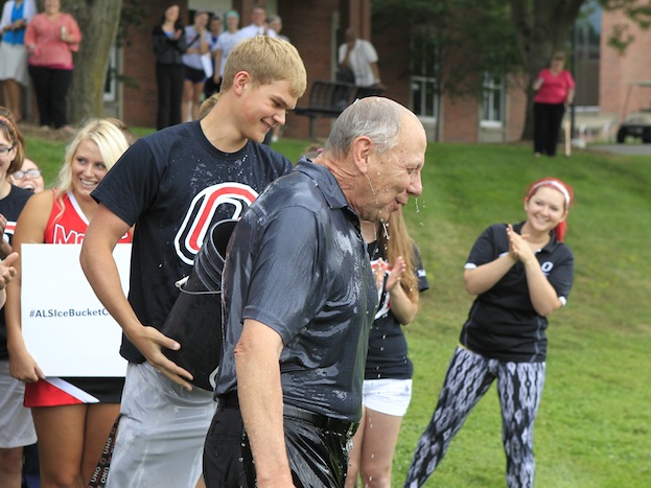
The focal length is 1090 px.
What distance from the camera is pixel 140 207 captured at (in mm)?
3975

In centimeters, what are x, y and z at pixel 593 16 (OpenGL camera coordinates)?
(1198, 1020, -4877)

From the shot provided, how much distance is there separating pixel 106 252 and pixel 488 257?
122 inches

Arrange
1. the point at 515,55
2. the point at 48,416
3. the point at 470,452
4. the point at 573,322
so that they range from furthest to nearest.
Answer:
the point at 515,55 > the point at 573,322 > the point at 470,452 > the point at 48,416

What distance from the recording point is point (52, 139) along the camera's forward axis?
14.2m

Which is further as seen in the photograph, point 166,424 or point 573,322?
point 573,322

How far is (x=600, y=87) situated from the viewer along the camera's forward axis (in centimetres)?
4962

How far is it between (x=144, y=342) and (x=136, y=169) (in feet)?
2.06

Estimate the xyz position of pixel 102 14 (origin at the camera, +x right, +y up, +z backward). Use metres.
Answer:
(-3.08, 3.18, -14.99)

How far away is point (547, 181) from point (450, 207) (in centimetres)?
1072

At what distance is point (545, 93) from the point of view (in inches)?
851

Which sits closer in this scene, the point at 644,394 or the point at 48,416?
the point at 48,416

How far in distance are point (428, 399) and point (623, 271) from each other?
7748 millimetres

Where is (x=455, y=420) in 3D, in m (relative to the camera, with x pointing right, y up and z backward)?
(0.76, -1.03, -6.37)

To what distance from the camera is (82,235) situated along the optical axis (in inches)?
198

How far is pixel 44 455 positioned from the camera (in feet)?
15.8

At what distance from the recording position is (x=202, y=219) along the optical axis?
405 cm

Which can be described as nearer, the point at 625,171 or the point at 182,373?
the point at 182,373

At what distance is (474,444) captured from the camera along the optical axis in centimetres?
824

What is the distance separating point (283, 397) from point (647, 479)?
5.22 meters

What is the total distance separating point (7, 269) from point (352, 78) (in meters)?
17.1

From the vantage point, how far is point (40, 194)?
16.4 ft

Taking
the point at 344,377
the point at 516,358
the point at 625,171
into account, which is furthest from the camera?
the point at 625,171
